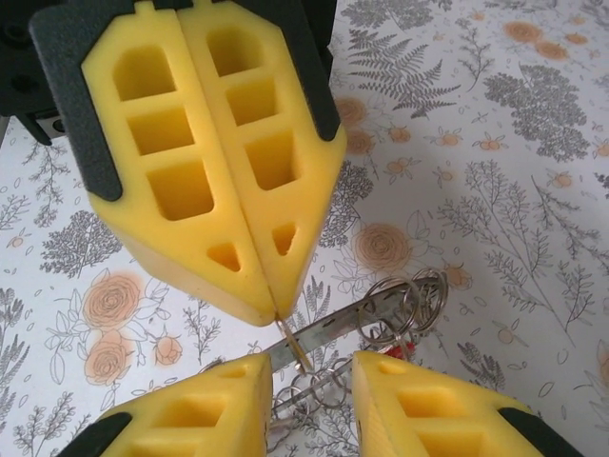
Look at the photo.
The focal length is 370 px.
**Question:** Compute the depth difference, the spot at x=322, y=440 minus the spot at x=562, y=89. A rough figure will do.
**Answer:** About -149 mm.

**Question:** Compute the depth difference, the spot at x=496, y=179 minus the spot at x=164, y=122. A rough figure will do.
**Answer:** About 231 mm.

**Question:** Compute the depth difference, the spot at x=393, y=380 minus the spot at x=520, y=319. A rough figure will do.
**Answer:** About -168 mm.

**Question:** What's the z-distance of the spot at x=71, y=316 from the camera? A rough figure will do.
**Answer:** Maybe 252 mm.

